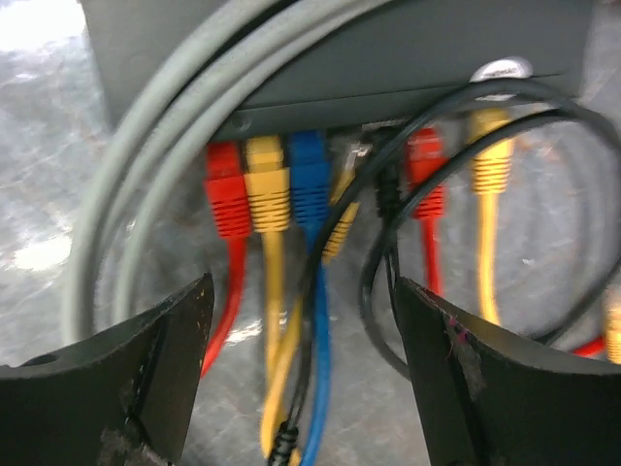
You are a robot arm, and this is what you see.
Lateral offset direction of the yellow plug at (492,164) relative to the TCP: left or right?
Right
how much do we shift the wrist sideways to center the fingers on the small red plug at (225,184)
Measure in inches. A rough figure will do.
1 inch to the left
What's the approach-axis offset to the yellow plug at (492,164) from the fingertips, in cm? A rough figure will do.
Approx. 3 centimetres
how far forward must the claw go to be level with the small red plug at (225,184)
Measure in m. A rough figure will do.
Approx. 0.01 metres
